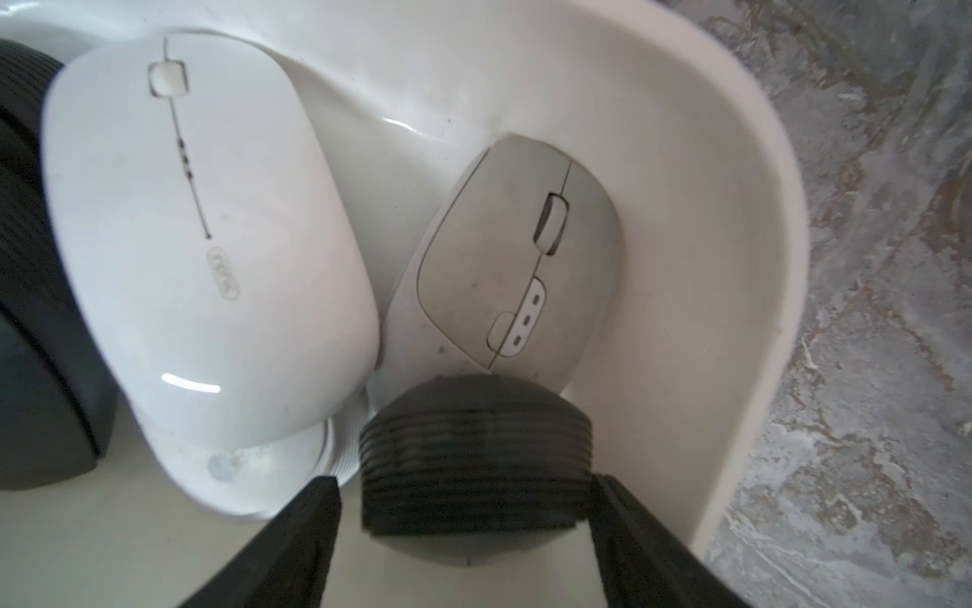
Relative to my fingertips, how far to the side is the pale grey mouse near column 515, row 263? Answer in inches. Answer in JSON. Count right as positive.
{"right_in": 0.5}
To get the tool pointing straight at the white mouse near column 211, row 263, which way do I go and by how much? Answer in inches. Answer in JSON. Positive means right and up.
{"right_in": -2.2, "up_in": 2.4}
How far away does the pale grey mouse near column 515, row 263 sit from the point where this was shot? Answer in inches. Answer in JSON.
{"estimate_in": 3.7}
